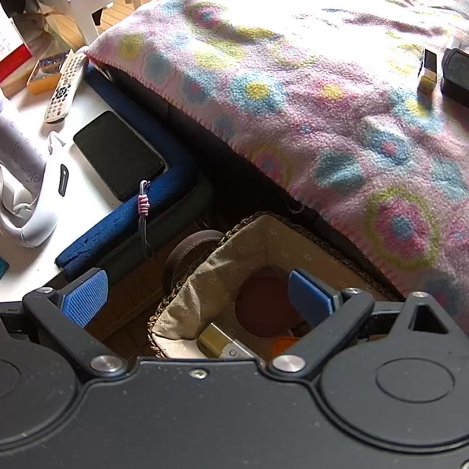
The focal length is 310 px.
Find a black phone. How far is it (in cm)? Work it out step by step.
Location: (118, 154)
Edge pixels: (95, 171), (140, 135)
Apparent span = sqrt((140 - 95)^2 + (171 - 135)^2) = 58 px
Actual span: about 7.7 cm
Depth = focal length * actual span / apparent span = 310 * 7.7 / 58 = 41.2 cm
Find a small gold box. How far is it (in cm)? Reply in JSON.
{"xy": [427, 69], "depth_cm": 25.5}
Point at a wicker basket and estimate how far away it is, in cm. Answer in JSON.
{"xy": [263, 233], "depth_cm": 31.9}
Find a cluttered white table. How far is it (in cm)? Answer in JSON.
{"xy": [97, 105], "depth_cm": 47.5}
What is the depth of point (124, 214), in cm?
35.9
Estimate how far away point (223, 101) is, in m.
0.331
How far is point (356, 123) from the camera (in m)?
0.266
